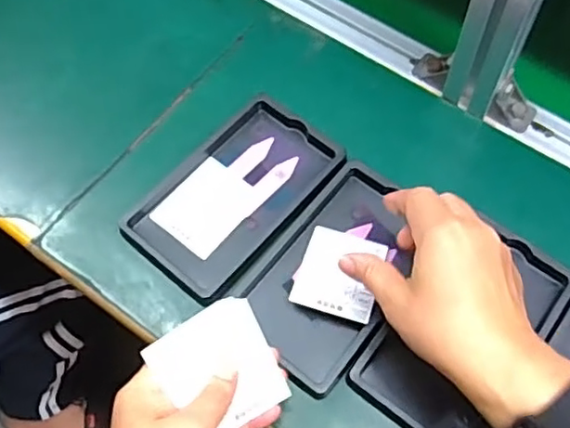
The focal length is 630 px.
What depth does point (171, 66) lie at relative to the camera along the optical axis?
0.543 m

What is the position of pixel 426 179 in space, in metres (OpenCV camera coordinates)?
(0.113, -0.027, 0.498)

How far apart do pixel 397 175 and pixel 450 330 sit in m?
0.193

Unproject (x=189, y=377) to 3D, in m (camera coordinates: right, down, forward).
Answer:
(-0.056, 0.096, 0.369)

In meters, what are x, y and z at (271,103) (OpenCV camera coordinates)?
(-0.011, -0.088, 0.503)

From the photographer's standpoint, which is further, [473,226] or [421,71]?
[421,71]

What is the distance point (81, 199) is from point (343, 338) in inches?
8.87

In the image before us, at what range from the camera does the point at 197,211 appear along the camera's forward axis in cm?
47.4

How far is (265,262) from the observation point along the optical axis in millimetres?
451

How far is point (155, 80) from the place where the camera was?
1.763ft

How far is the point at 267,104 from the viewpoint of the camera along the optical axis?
505 mm

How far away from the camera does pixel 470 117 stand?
0.518 metres

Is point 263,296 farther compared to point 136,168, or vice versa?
point 136,168

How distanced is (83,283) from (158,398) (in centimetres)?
13.2

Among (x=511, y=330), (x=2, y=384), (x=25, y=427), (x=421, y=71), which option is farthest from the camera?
(x=25, y=427)

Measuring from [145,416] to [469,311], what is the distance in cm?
18.2

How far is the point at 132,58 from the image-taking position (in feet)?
1.791

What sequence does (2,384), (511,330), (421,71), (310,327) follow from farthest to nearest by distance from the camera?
1. (2,384)
2. (421,71)
3. (310,327)
4. (511,330)

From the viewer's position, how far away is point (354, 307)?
1.403 feet

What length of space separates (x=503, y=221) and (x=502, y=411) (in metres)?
0.202

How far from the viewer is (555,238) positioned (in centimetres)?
47.4

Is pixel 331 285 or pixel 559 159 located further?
pixel 559 159

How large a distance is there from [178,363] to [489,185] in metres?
0.281
